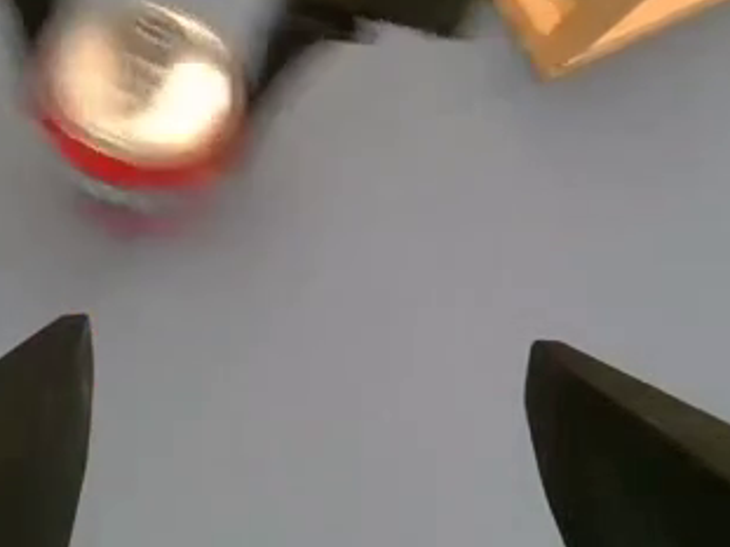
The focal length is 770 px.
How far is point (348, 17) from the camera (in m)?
0.236
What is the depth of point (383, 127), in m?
0.394
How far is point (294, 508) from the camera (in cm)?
33.1
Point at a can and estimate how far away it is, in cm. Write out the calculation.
Pixel: (142, 76)
Edges: (91, 17), (203, 197)
Apparent size = √((203 - 91)² + (197 - 17)²) = 212 px
Real size ≈ 7.1 cm
Depth = focal length · real size / apparent size = 770 · 7.1 / 212 = 25.8 cm
